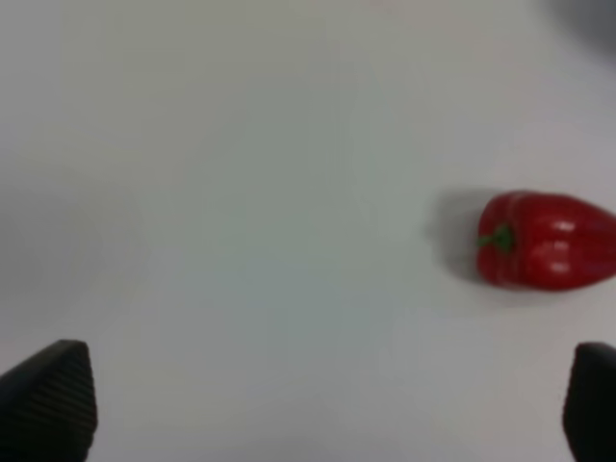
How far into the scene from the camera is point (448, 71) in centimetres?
46.8

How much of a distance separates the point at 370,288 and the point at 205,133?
18.1 centimetres

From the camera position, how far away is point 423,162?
0.46 meters

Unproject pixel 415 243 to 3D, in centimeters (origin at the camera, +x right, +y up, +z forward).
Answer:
(7.9, -0.7, 45.5)

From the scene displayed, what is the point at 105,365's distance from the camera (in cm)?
45.1

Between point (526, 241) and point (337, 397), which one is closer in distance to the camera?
point (526, 241)

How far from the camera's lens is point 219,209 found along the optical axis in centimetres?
46.4

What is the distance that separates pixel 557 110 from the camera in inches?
17.98

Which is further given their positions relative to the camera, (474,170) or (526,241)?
(474,170)

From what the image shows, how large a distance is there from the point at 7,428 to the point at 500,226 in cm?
36.5

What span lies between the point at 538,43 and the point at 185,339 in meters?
0.36

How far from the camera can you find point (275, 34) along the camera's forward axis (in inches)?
18.86

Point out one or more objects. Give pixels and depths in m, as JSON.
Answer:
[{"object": "red bell pepper", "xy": [544, 242], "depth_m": 0.382}]

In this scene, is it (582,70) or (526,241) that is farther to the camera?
(582,70)

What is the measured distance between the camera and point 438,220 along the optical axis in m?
0.46

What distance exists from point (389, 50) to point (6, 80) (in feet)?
1.03

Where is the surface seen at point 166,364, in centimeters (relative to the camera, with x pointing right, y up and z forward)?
(-11.3, -10.0, 45.1)

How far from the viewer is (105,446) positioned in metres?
0.44
